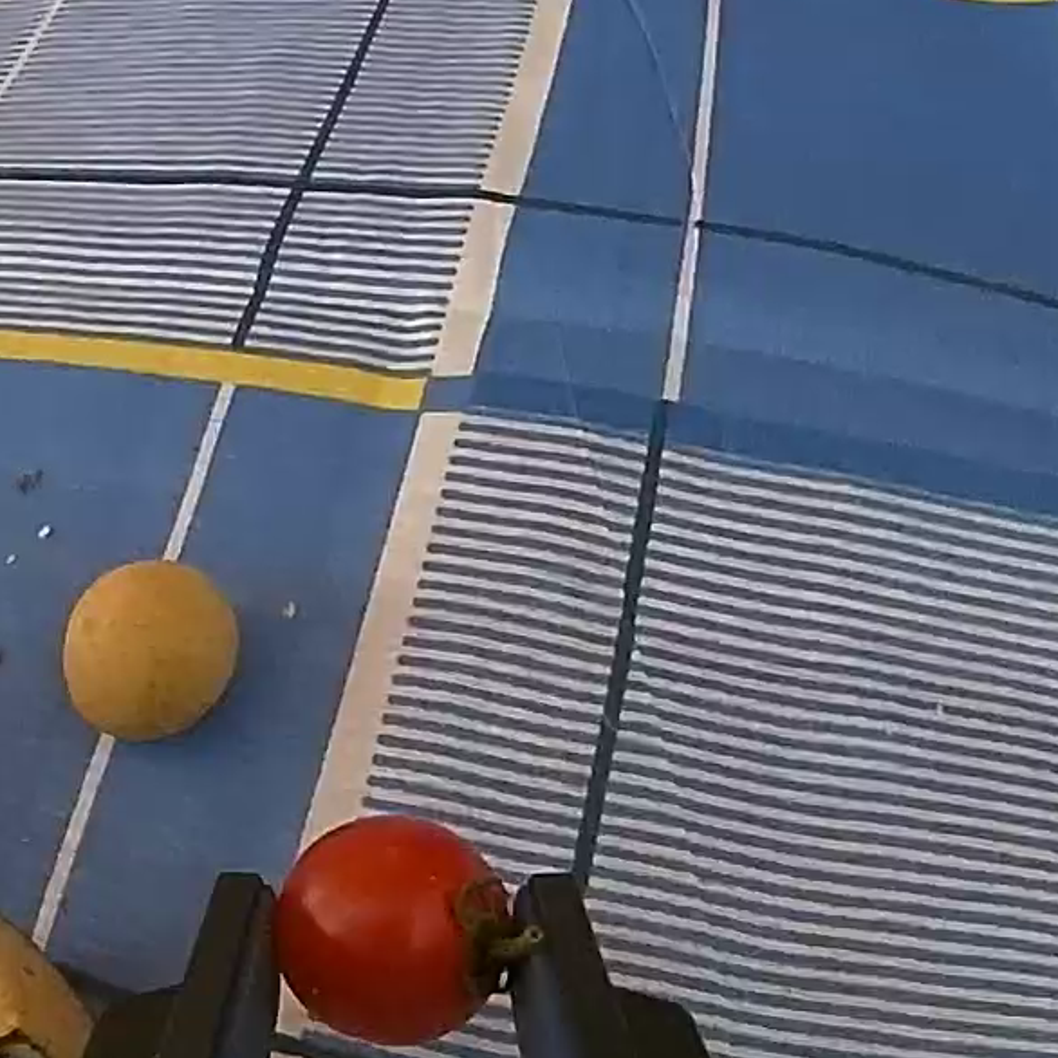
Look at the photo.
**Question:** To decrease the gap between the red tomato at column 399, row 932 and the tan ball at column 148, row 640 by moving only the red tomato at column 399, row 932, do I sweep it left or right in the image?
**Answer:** Left.

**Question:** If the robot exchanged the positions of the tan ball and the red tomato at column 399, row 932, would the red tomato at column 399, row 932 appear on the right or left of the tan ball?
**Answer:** Left.

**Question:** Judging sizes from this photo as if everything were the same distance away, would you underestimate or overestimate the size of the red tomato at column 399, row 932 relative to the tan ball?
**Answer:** Overestimate.

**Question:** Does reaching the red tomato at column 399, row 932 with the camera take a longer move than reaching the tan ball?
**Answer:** No.

